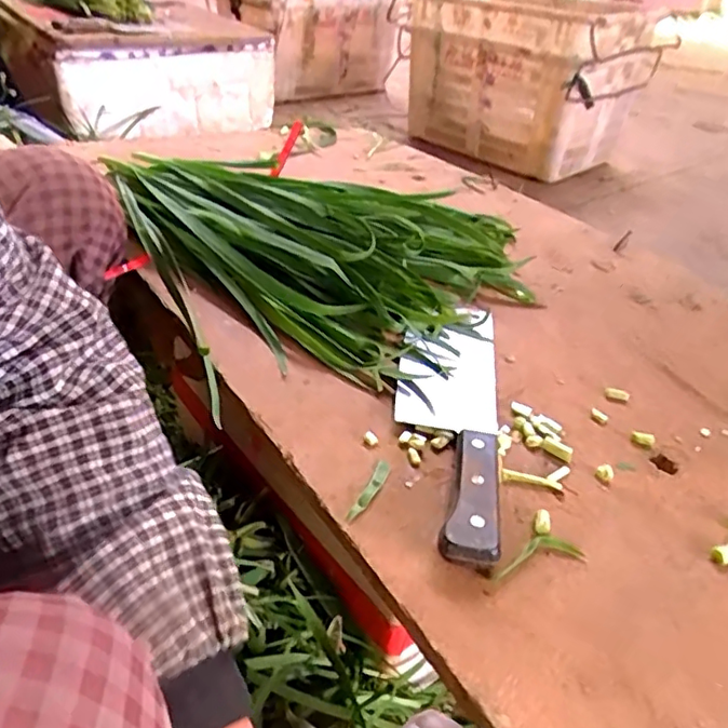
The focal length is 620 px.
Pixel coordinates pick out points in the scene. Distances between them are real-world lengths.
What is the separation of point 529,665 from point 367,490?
0.126 meters

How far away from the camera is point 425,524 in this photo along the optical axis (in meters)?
0.354

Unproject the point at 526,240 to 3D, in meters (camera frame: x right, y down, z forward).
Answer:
(0.186, -0.141, 0.713)

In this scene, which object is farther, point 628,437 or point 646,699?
point 628,437

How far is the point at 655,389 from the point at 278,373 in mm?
295

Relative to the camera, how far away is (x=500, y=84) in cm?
233.2

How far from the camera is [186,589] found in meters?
0.260

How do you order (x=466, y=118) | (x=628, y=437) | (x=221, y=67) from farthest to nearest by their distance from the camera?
(x=466, y=118), (x=221, y=67), (x=628, y=437)

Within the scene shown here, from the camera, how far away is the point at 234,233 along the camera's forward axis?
0.556 m

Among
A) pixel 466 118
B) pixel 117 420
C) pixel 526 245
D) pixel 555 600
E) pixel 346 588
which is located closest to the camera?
pixel 117 420

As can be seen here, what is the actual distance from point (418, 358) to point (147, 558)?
0.914ft

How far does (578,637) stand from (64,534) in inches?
9.54

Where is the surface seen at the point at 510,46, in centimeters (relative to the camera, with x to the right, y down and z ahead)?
(55.0, -119.2, 234.5)

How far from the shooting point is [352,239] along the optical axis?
0.565 m

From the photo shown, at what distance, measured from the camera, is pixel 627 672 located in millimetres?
294

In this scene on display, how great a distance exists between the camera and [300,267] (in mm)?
544

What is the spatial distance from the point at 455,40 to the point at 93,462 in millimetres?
2658

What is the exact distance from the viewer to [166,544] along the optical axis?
0.259 meters

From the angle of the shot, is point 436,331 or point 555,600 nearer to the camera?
point 555,600

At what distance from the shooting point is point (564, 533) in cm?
36.1

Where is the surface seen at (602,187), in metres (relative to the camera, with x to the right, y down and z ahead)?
(0.721, -0.534, 1.887)

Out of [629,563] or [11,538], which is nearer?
[11,538]

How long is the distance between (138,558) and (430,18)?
2836 mm
